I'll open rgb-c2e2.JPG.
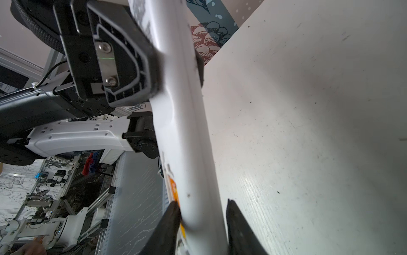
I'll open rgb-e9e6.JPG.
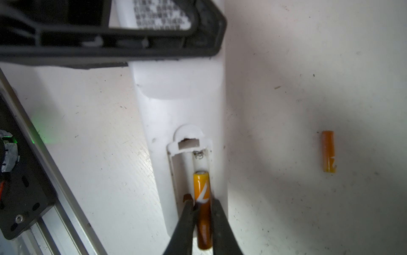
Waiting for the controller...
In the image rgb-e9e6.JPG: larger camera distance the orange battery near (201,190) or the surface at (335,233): The surface at (335,233)
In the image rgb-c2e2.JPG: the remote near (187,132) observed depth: 0.061 m
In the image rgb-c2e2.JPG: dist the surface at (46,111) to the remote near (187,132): 0.286 m
